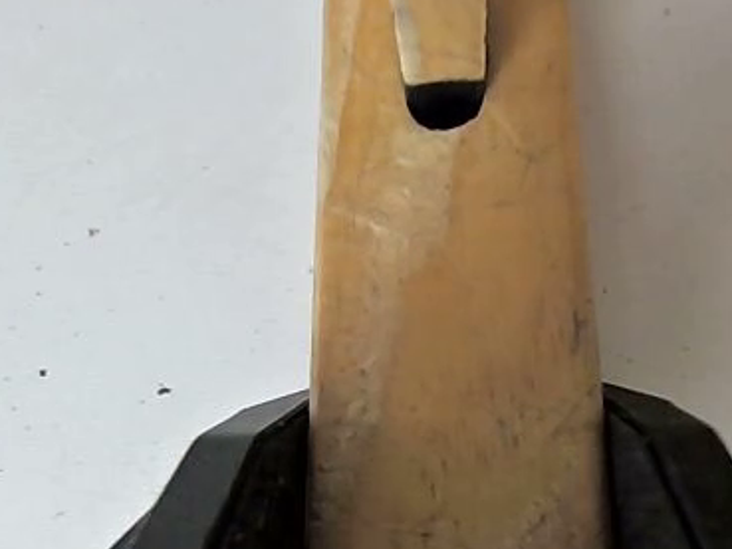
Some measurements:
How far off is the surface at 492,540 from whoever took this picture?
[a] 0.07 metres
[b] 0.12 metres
a
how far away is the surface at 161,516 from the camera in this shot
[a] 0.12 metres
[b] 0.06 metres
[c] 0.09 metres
b
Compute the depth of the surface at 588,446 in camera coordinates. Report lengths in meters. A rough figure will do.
0.07 metres
